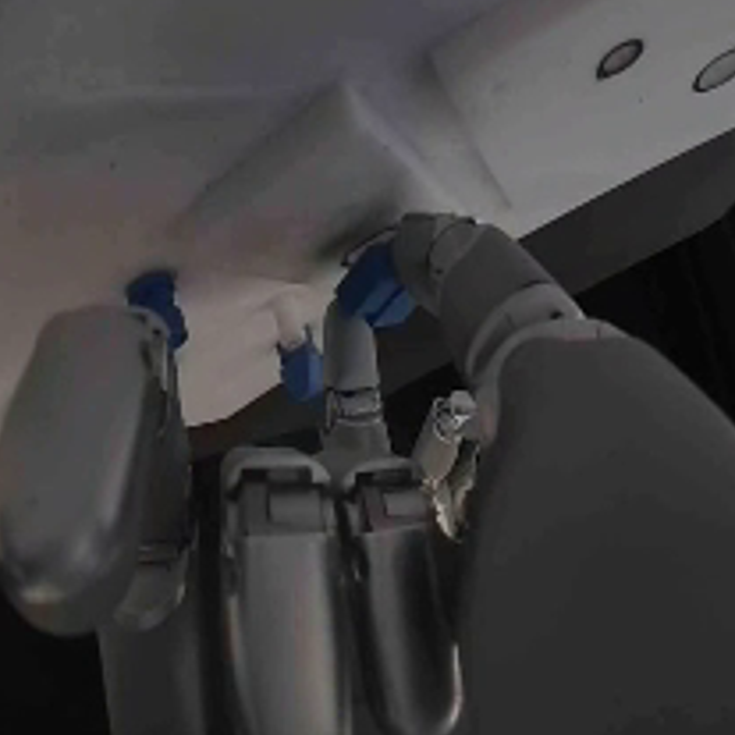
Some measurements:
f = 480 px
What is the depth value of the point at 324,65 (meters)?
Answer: 0.083 metres
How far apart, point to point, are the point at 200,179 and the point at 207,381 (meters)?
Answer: 0.152 metres
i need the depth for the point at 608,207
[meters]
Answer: 0.257 metres
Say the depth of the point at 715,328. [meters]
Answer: 1.100 metres
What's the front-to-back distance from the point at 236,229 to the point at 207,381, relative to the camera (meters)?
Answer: 0.131 metres
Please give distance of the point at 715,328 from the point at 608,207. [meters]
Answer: 1.181 metres
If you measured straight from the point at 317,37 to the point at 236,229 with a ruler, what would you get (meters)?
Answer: 0.043 metres
